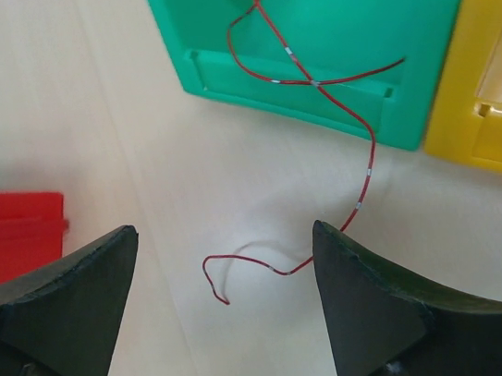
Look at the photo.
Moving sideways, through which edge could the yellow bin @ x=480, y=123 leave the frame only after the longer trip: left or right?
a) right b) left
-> b)
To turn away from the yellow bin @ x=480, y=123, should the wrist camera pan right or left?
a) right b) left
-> b)
